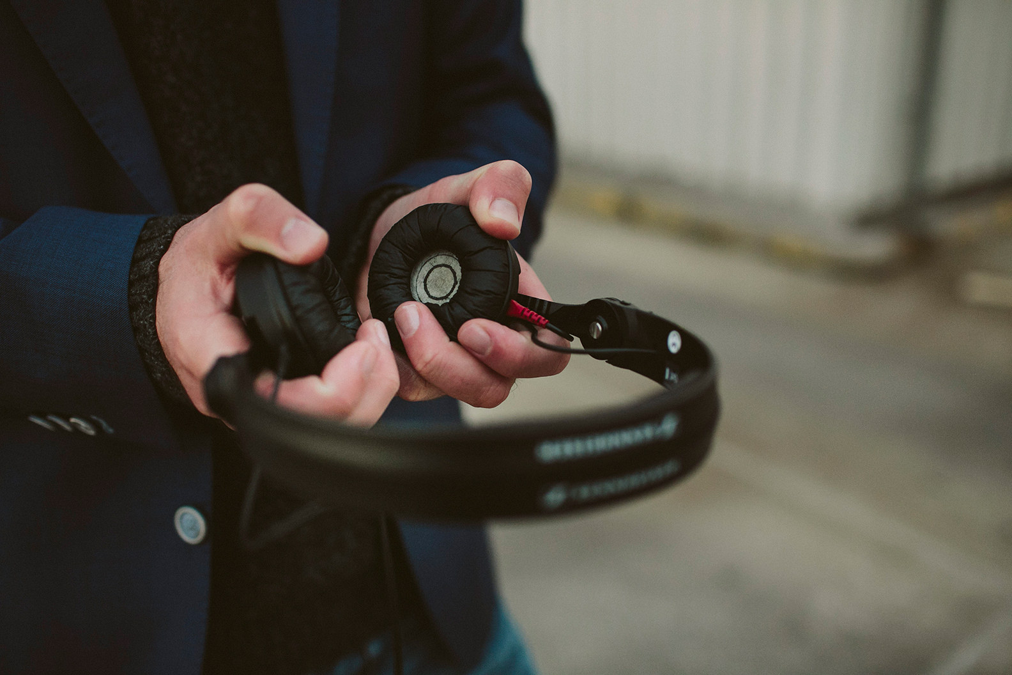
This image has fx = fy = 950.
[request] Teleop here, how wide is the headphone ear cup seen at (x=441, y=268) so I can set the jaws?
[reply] 6.8 cm
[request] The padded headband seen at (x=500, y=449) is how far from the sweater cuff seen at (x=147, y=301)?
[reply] 18.7 cm
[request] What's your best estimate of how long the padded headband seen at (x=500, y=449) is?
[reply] 15.7 cm
